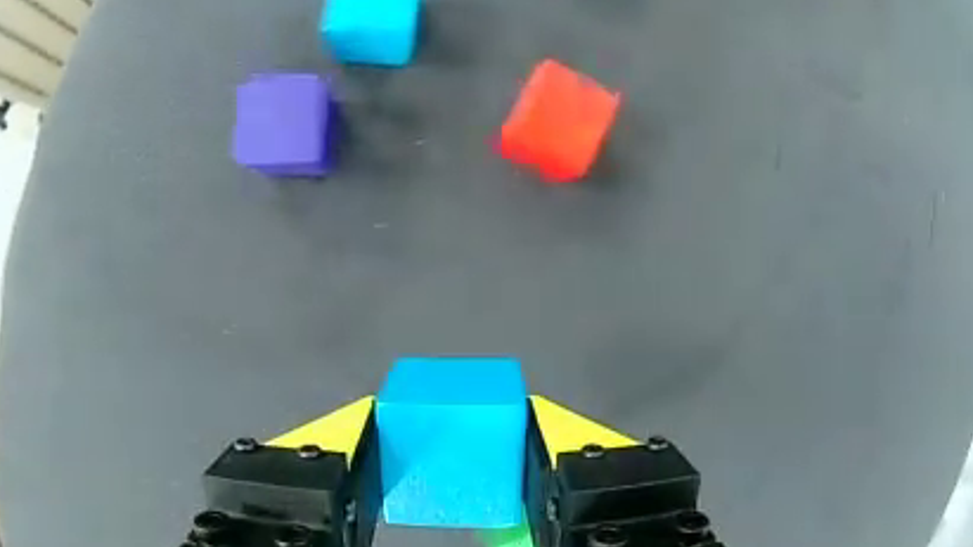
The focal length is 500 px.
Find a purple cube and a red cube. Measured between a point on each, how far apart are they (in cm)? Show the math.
Purple cube: pixel (282, 131), depth ≈ 15.1 cm
Red cube: pixel (557, 126), depth ≈ 16.0 cm
Offset across the image ≈ 8.8 cm
Depth offset = 16.0 - 15.1 = 0.9 cm
Total distance = √(offset across the image² + depth offset²) = √(8.8² + 0.9²) = 8.8 cm
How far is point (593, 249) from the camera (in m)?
0.19
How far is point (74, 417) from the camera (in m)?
0.16
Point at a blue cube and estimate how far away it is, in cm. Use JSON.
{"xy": [372, 3], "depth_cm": 15.5}
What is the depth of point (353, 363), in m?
0.18
